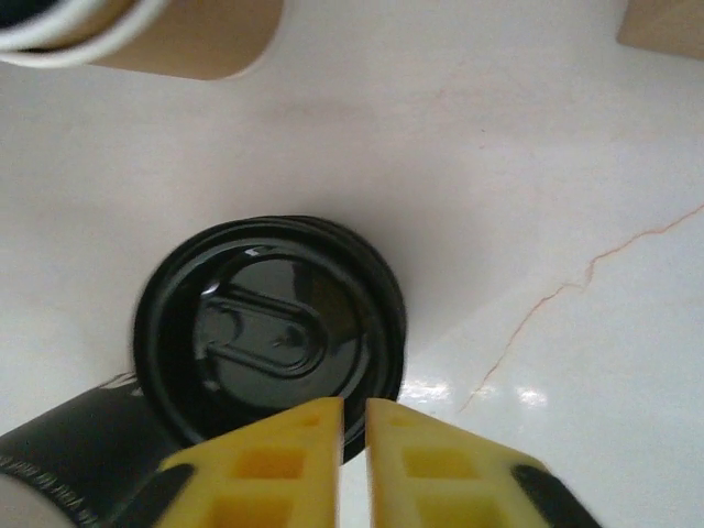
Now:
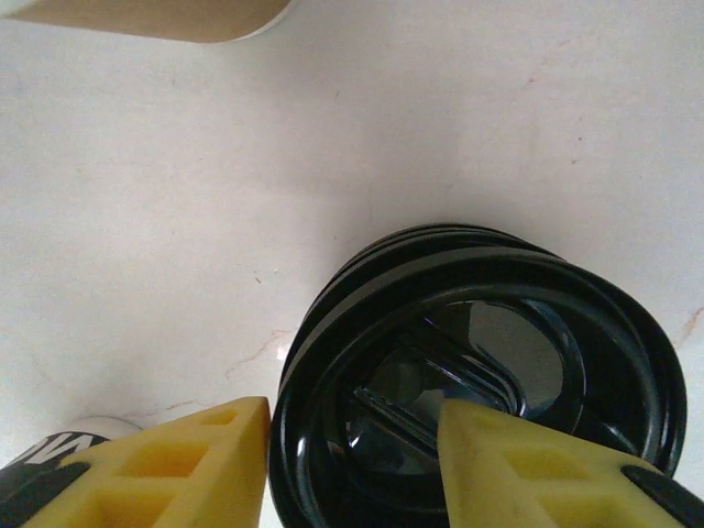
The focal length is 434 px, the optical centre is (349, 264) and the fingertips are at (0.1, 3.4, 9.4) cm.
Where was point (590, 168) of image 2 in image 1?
[493, 152]
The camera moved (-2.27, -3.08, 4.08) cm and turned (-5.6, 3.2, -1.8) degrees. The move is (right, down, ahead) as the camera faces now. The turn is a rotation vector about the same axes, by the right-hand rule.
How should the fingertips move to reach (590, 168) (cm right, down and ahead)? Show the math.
Match in image 1: (493, 152)
Lens distortion: small
Corrected for the turn = (493, 152) rotated by (5.6, -3.2, 1.8) degrees = (475, 112)
Disparity in x = 475 − 590 = -115 px
Pixels from centre = 475 − 349 = 126 px
Depth = (focal length × move right − pixels from centre × move ahead) / disparity = (434 × (-2.27) − 126 × 4.08) / (-115) = (-985.18 − 514.08) / (-115) = -1499.26 / (-115) = 13.0 cm
Right of the camera = (x − centre x) × depth / focal length = (590 − 349) × 13.0 / 434 = 7.2 cm
Down from the camera = (y − centre y) × depth / focal length = (168 − 264) × 13.0 / 434 = -2.9 cm
Offset = (right, down, depth) − fingertips = (7.2, -2.9, 13.0) − (0.1, 3.4, 9.4) = (7.1, -6.3, 3.6) cm
Between the fingers? no
